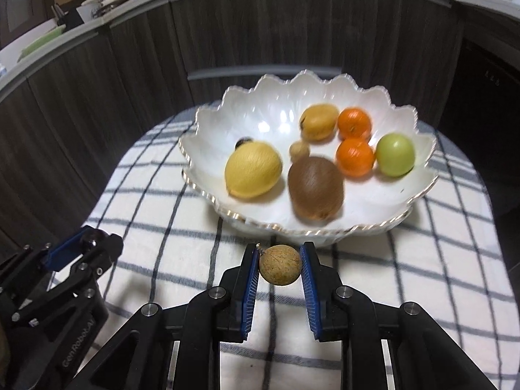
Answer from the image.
Sweeping your gaze from the left side of the picture, which of the small tan round fruit at column 280, row 264 or the green fruit at column 395, row 154 would you notice earlier?
Options: the small tan round fruit | the green fruit
the small tan round fruit

If a waterline drawn on the image rose steadily from its bottom edge, which of the yellow-orange fruit at column 319, row 122 or the kiwi at column 315, row 187 would it reach first?
Options: the kiwi | the yellow-orange fruit
the kiwi

Moving from the small tan round fruit at column 280, row 264 to the green fruit at column 395, row 154, does the horizontal pixel coordinate increase?
Options: no | yes
yes

